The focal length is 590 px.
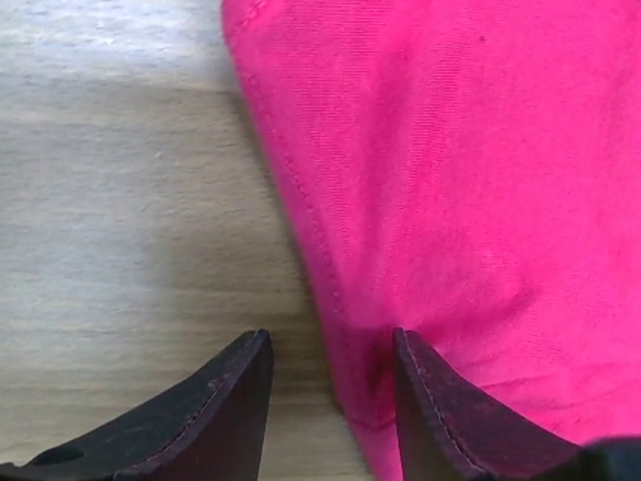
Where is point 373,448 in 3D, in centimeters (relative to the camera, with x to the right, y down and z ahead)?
(1.4, 5.7, 15.8)

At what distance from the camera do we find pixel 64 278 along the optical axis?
0.465 feet

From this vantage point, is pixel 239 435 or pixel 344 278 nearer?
pixel 239 435

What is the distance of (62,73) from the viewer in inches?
5.20

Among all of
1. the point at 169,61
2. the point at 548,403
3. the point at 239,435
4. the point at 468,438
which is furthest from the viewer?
the point at 548,403

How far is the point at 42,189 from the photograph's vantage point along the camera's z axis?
0.449 ft

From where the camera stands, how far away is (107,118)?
13.5 cm

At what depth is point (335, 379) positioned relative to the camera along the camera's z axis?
0.153 metres

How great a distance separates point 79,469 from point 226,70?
0.095m

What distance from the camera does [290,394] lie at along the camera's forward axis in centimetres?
15.6

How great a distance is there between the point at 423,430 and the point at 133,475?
4.3cm

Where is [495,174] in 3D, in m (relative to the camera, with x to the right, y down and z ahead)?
(0.044, -0.016, 0.146)

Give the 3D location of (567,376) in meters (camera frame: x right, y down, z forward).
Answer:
(0.069, 0.038, 0.159)

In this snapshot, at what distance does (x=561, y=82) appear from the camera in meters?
0.144

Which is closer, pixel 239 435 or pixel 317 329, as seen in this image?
pixel 239 435

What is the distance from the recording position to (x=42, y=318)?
0.470 feet

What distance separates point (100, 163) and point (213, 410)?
7.1cm

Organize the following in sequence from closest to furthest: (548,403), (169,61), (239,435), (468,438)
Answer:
(468,438) < (239,435) < (169,61) < (548,403)

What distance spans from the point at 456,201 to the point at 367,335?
1.59 inches

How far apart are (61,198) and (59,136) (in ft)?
0.045

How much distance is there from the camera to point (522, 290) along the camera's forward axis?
15.2 centimetres

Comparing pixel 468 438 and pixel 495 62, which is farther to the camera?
pixel 495 62

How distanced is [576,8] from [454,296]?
76mm
